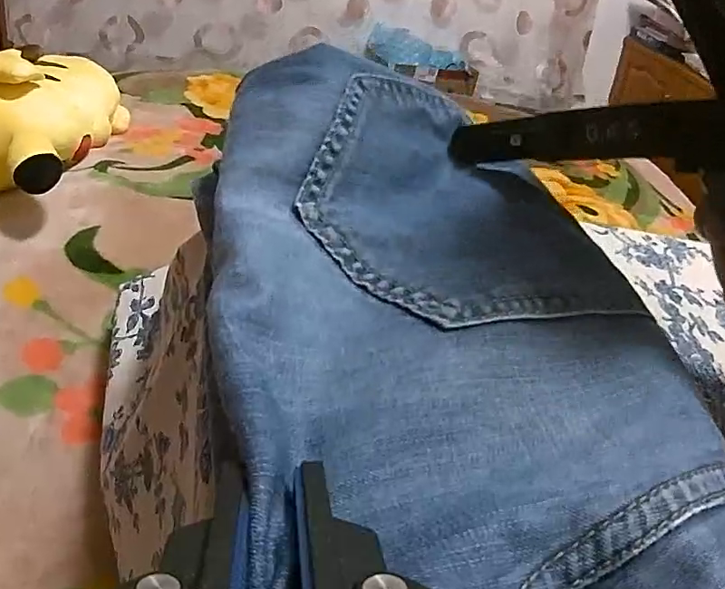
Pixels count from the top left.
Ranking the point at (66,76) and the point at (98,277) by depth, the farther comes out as the point at (66,76).
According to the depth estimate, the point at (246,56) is one thousand seven hundred fifty-four millimetres from the camera.
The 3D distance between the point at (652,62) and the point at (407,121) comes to two thousand ninety-one millimetres.
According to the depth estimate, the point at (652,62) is one thousand seven hundred ninety-six millimetres from the camera.
